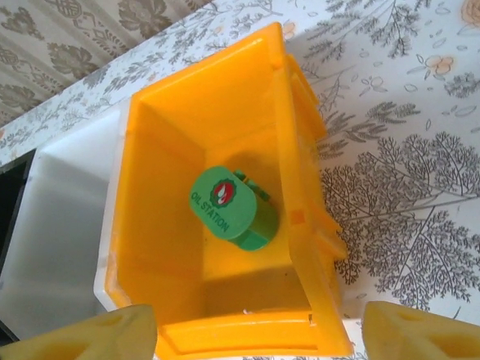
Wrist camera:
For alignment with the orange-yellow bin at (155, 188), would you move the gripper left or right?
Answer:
left
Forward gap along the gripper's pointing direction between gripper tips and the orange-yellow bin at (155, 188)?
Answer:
around 13.4 centimeters
